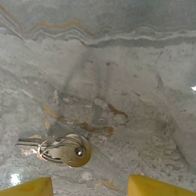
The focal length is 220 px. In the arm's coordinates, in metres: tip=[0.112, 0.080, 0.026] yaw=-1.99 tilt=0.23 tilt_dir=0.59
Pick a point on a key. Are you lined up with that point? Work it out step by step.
Key: pixel (66, 150)
Going straight down, the gripper lands at: (98, 161)
Offset right in the image ≈ -0.015 m
Offset up in the image ≈ 0.006 m
Image right, in the arm's axes = (cos(yaw), sin(yaw)) = (cos(-1.99), sin(-1.99)) = (-0.407, -0.913)
Image up, in the arm's axes = (-sin(yaw), cos(yaw)) = (0.913, -0.407)
Move = offset right × image right + offset up × image up = -0.015 × (-0.407, -0.913) + 0.006 × (0.913, -0.407) = (0.012, 0.011) m
Goal = tip + move = (0.112, 0.080) + (0.012, 0.011) = (0.124, 0.091) m
Length of the move = √(0.012² + 0.011²) = 0.016 m
Lined up (within 0.02 m)? 0.016 < 0.02, so yes
